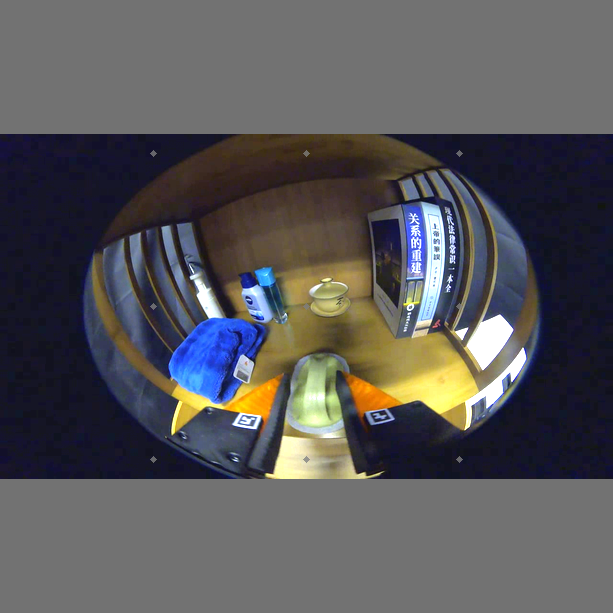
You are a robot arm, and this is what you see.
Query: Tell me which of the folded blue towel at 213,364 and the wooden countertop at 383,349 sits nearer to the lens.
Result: folded blue towel
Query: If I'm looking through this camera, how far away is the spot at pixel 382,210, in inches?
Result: 7.3
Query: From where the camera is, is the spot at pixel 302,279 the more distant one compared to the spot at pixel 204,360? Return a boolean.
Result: True
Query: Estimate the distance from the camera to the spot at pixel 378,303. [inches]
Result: 14.2
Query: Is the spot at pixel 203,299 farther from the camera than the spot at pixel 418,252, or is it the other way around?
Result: spot at pixel 203,299
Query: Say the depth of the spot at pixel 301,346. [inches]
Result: 11.6
